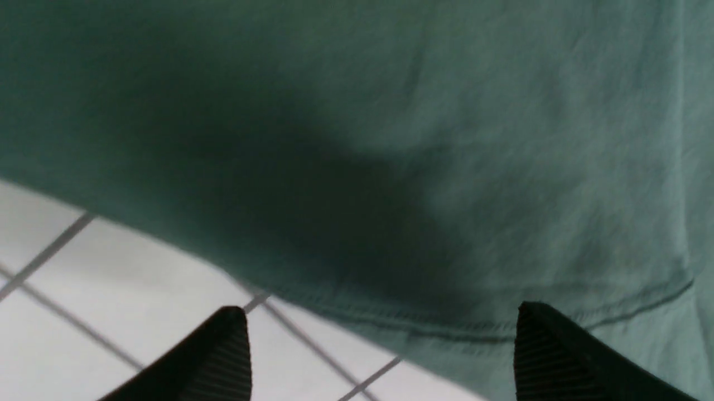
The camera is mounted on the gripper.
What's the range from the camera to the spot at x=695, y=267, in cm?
Seen from the camera, the spot at x=695, y=267 lies at a depth of 17.8 centimetres.
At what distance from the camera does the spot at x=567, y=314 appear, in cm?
From the lens, the spot at x=567, y=314 is about 17.2 centimetres away.
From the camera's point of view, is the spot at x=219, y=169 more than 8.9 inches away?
No
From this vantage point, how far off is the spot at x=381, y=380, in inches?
The camera sees the spot at x=381, y=380 at a depth of 6.7 inches.
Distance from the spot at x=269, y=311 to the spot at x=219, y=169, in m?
The Euclidean distance from the spot at x=219, y=169 to the spot at x=269, y=311 measures 0.048 metres.
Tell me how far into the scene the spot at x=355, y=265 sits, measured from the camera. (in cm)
The distance between the lens and the spot at x=355, y=265 is 14.8 centimetres.
